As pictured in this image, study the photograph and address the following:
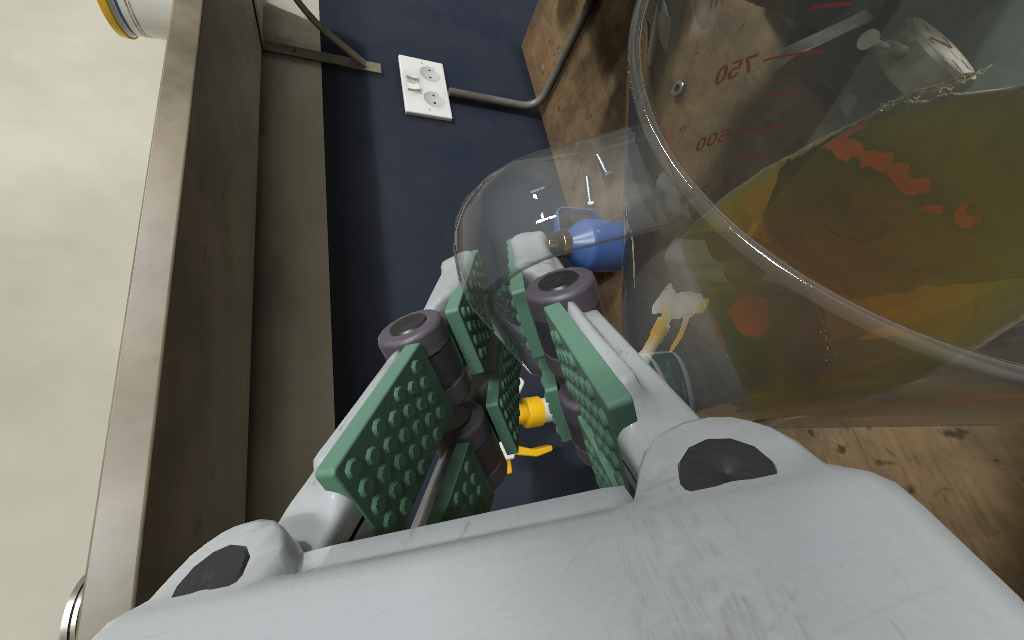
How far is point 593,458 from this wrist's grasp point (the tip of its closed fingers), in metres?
0.054

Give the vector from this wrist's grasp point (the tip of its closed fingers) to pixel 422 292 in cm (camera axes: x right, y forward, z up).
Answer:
(-13.4, 45.6, 4.4)

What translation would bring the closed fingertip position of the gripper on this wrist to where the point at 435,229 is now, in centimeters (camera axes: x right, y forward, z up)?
(-12.4, 50.7, 15.0)

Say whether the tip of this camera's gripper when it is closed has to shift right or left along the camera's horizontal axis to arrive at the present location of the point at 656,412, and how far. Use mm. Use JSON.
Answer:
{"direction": "right", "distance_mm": 18}

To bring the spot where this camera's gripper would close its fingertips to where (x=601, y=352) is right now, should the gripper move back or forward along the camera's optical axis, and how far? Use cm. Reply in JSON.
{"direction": "back", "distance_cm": 6.9}

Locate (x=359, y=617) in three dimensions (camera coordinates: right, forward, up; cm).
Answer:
(-1.3, 3.3, -2.5)

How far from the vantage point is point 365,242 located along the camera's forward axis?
0.584 metres

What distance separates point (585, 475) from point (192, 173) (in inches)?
21.76

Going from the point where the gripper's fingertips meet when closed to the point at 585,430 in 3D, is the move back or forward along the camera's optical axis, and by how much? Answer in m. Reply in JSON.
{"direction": "back", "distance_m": 0.041}

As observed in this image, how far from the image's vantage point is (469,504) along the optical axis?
9.1 centimetres

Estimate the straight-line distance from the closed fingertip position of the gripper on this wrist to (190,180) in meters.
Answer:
0.318

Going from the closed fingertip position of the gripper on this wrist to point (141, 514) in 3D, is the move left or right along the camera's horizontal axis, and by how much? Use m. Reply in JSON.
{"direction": "left", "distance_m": 0.199}

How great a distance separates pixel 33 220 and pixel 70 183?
0.196 feet

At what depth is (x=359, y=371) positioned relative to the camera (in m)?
0.510

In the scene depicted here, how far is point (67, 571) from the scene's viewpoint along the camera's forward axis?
35.5 cm

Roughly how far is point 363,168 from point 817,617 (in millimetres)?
710

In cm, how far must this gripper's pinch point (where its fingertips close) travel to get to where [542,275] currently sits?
4.0

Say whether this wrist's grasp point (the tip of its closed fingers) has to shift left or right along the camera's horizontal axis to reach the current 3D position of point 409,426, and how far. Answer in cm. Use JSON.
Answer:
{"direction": "left", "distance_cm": 2.0}

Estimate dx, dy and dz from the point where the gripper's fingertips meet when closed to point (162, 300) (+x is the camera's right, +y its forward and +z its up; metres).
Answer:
(-0.224, 0.123, 0.016)

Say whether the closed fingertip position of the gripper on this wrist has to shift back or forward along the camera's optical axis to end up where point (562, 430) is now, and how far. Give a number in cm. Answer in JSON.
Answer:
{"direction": "back", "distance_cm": 1.8}
